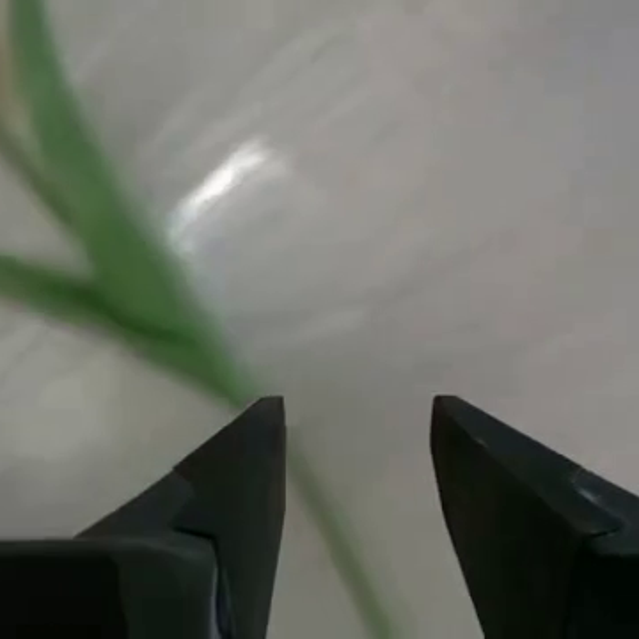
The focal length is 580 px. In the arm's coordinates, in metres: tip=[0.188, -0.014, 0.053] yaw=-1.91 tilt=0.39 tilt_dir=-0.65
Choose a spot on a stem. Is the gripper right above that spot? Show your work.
Stem: pixel (343, 551)
Spot straight below the gripper: (311, 390)
Error right in the image ≈ 0.010 m
Error up in the image ≈ -0.050 m
Image right, in the arm's axes = (cos(yaw), sin(yaw)) = (cos(-1.91), sin(-1.91)) = (-0.333, -0.943)
Image up, in the arm's axes = (-sin(yaw), cos(yaw)) = (0.943, -0.333)
Move = error right · image right + error up · image up = 0.010 · (-0.333, -0.943) + (-0.050) · (0.943, -0.333) = (-0.050, 0.007) m
Target = tip + move = (0.188, -0.014) + (-0.050, 0.007) = (0.138, -0.007) m
Length of the move = √((-0.050)² + 0.007²) = 0.050 m
Lined up (within 0.02 m)? 0.050 ≥ 0.02, so no
